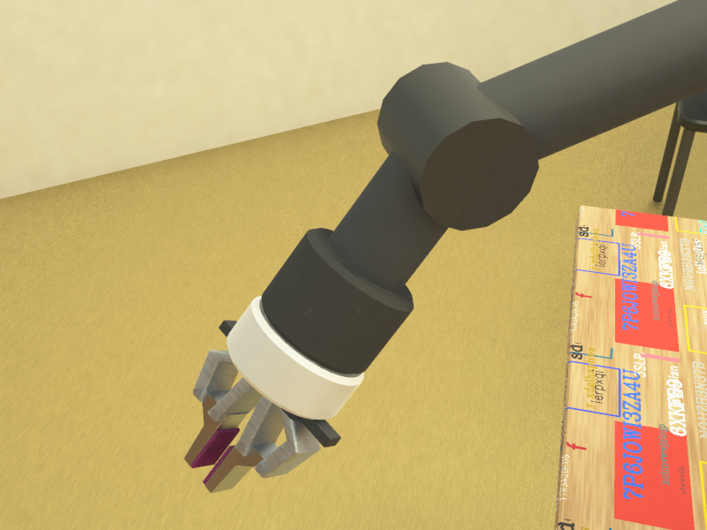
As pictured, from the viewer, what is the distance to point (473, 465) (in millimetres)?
1714

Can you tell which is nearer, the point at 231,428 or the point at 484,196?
the point at 484,196

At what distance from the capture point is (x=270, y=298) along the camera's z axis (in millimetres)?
386

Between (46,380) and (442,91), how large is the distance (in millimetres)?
1765

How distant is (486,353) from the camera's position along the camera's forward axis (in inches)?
78.01

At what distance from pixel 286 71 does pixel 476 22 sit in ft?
2.47

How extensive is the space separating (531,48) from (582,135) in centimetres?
299.5

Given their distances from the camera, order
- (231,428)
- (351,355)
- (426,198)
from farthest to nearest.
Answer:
(231,428) → (351,355) → (426,198)

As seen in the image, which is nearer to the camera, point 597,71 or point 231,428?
point 597,71

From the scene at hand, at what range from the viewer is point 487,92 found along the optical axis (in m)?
0.36

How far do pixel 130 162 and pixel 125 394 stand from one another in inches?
40.91

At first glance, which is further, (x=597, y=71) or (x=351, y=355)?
(x=351, y=355)

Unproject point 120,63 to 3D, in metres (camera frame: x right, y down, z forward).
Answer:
(-0.700, -0.607, 2.498)

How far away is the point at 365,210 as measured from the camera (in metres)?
0.37

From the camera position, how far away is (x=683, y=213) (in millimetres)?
2459

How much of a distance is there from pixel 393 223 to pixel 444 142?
0.05m

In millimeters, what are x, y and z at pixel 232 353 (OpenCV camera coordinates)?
(-56, 42, 389)

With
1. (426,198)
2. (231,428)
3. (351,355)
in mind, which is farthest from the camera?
(231,428)

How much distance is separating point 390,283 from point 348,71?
2.59 metres

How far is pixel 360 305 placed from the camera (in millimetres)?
368

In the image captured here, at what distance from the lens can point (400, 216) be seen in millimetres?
366

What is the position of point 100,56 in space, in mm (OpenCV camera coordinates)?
(-749, -616, 2460)

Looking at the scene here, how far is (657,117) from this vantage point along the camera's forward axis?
2.96m
